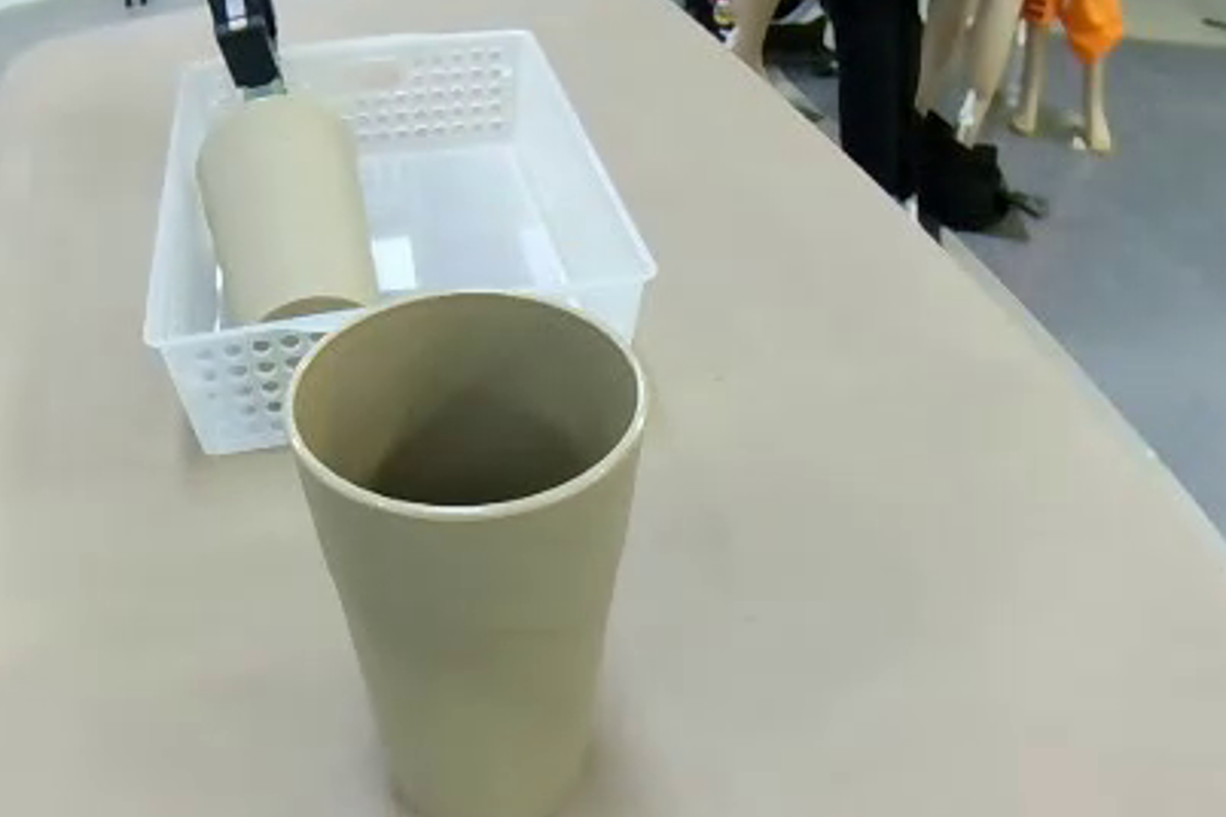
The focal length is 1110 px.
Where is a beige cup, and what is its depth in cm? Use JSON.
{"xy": [465, 425], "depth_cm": 31.0}
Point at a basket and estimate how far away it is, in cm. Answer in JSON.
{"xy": [492, 196], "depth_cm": 63.2}
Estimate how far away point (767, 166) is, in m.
0.656
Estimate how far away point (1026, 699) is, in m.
0.377
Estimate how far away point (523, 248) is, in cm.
59.0
